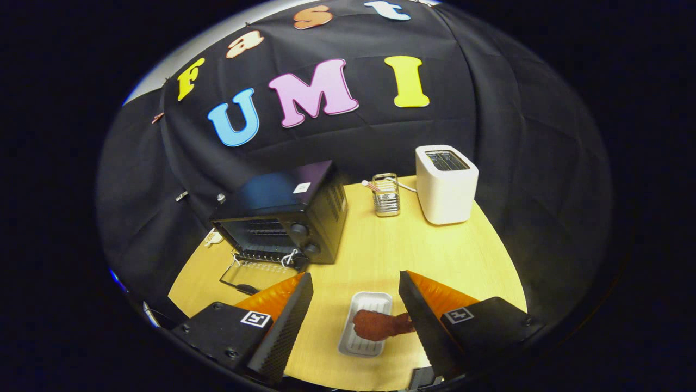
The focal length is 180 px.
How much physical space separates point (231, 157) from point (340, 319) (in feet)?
3.118

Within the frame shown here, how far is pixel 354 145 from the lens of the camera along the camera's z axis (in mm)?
740

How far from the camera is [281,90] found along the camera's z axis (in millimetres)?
577

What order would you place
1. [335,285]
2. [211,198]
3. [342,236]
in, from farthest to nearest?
[211,198] → [342,236] → [335,285]

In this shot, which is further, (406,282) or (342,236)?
(342,236)

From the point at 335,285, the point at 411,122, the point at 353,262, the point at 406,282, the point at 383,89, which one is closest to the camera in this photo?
the point at 406,282

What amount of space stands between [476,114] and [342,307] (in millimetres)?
1015

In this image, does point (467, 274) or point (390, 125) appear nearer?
point (467, 274)

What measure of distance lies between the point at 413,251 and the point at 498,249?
212mm

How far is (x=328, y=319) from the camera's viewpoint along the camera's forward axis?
0.879 feet

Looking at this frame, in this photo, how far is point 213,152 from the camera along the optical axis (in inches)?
28.21

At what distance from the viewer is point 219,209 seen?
39.6 cm

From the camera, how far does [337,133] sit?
708 millimetres

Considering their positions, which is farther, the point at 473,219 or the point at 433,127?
the point at 433,127

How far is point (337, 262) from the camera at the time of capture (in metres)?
0.401

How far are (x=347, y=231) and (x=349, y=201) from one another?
17.8 centimetres

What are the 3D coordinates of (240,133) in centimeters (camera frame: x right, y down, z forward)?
(-55.5, -39.7, 68.6)

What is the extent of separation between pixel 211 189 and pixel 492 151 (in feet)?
5.206

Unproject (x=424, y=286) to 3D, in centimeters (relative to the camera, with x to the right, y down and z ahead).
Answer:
(5.1, 6.9, 10.8)

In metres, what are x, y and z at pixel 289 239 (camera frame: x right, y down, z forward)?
(-0.176, 0.114, 0.462)

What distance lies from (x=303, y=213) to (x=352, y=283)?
19.6 cm

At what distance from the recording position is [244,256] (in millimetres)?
419

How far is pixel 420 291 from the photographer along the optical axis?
0.333 ft
